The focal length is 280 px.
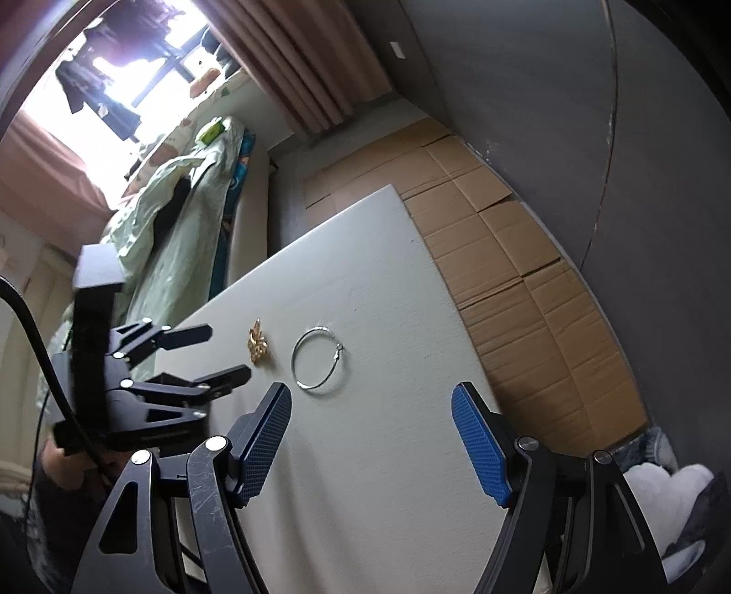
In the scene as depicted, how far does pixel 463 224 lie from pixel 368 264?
0.58m

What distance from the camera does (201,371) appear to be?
0.28 m

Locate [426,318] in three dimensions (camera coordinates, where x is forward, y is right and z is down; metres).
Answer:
(0.183, 0.037, 0.002)

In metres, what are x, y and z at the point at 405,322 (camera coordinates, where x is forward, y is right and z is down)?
(0.189, 0.025, 0.005)

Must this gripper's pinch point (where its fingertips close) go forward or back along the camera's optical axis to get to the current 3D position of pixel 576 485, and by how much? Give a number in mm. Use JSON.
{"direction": "back", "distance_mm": 80}

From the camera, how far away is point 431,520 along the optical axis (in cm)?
12.8

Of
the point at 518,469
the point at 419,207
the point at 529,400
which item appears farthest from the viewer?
the point at 419,207

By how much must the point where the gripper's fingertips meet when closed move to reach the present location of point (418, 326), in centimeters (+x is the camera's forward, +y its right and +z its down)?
(5.4, 3.1, -2.9)

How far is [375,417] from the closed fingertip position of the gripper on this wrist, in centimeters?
5.3

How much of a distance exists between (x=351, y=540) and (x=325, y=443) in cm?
7.4

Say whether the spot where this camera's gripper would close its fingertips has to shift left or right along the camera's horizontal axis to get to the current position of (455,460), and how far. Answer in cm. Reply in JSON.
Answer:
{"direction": "right", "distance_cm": 4.7}

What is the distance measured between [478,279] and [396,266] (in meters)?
0.48

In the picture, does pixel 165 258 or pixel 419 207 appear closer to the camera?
pixel 165 258

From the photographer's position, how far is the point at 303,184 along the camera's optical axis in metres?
1.17

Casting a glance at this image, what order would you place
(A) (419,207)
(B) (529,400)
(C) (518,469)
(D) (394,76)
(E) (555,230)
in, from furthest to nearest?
1. (D) (394,76)
2. (A) (419,207)
3. (E) (555,230)
4. (B) (529,400)
5. (C) (518,469)

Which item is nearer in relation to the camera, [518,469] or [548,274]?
[518,469]

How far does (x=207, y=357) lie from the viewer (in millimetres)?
283

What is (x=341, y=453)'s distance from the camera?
0.17 metres

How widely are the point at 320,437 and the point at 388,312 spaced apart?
101 mm

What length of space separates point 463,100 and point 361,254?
75.1cm

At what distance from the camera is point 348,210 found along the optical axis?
265 millimetres

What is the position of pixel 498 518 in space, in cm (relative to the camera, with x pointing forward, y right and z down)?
(11.1, 7.0, 11.1)

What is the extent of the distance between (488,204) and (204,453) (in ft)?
2.68

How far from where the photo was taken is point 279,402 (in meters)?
0.10

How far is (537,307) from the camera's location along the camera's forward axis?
0.54 m

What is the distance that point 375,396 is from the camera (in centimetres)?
17.9

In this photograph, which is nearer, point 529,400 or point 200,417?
point 200,417
